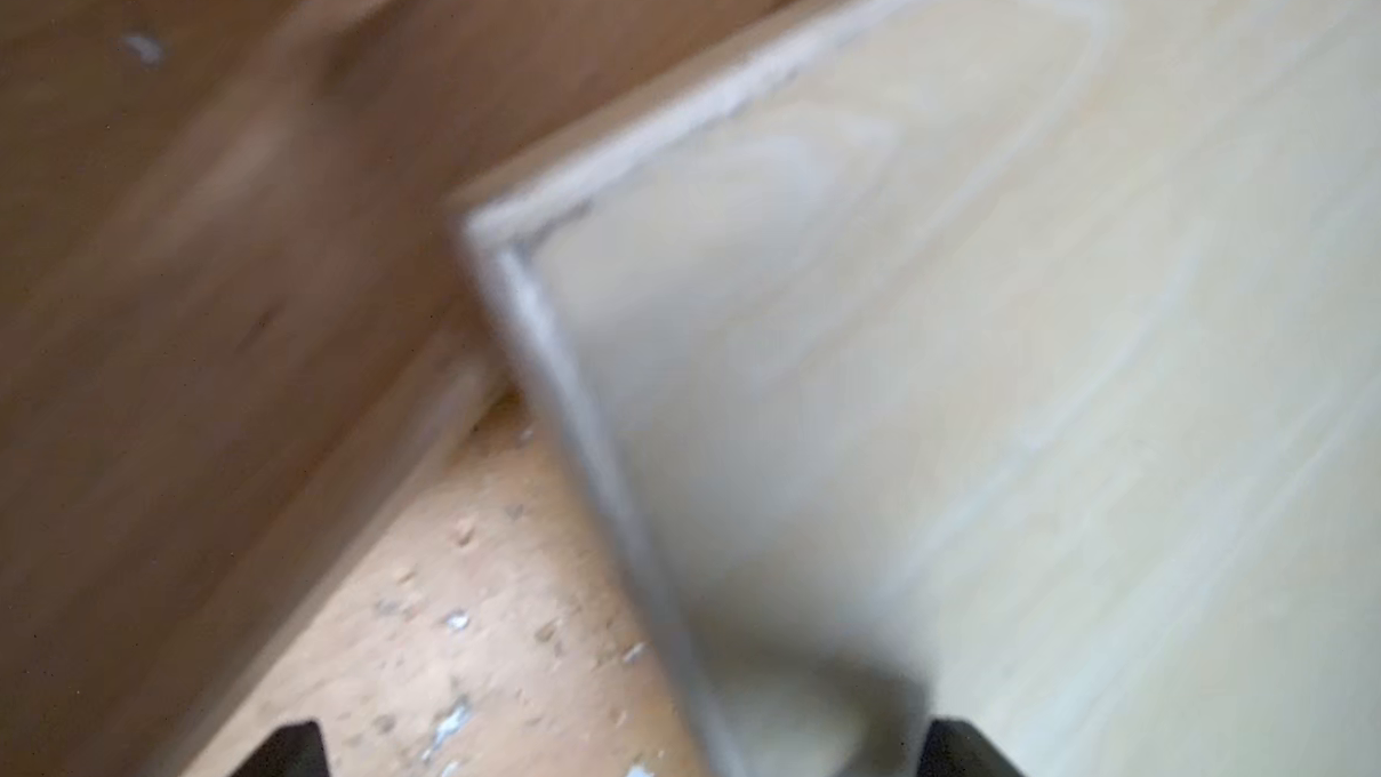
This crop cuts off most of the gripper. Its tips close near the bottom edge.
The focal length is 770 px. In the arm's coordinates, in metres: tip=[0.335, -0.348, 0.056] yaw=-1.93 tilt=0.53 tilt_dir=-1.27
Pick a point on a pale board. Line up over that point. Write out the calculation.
Pale board: at (1093, 328)
Spot straight below the gripper: (502, 602)
Offset right in the picture ≈ 0.062 m
Offset up in the picture ≈ 0.049 m
Picture right, in the arm's axes = (cos(yaw), sin(yaw)) = (cos(-1.93), sin(-1.93)) = (-0.352, -0.936)
Picture up, in the arm's axes = (-sin(yaw), cos(yaw)) = (0.936, -0.352)
Move = offset right · picture right + offset up · picture up = 0.062 · (-0.352, -0.936) + 0.049 · (0.936, -0.352) = (0.024, -0.075) m
Goal = tip + move = (0.335, -0.348) + (0.024, -0.075) = (0.359, -0.423) m
Distance to move = √(0.024² + (-0.075)²) = 0.079 m
Lined up before the move (within 0.02 m)? 0.079 ≥ 0.02, so no
